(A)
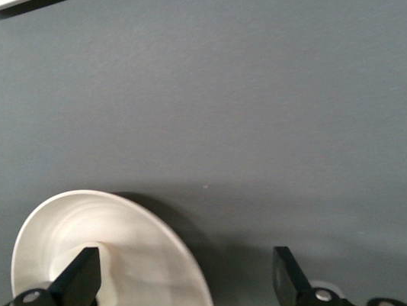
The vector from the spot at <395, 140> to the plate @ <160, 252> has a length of 185 mm.
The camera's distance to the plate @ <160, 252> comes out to 237 mm.
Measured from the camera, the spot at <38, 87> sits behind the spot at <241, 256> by 42 mm.
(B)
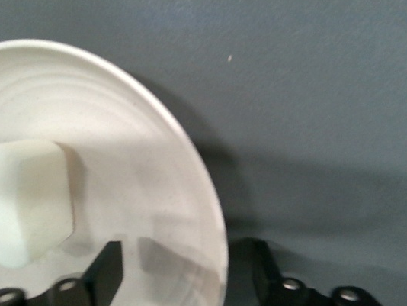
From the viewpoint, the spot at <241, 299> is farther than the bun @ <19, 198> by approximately 31 mm.
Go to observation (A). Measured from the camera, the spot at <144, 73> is 231 mm away.
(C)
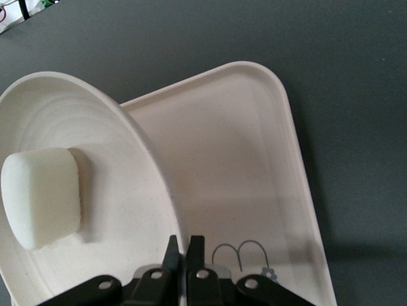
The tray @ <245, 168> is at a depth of 208 mm.
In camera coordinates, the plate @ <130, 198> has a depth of 193 mm.
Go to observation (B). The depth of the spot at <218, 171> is 156 mm.
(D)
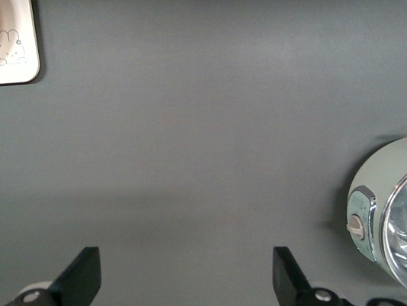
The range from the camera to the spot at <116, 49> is 542 mm.
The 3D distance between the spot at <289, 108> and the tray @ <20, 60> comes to 513 mm.
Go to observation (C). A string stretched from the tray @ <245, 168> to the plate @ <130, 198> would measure 81 mm.
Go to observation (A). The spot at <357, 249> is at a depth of 198 mm.
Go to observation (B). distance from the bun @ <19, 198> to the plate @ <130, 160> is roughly 55 mm
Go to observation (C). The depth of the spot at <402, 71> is 177 mm.
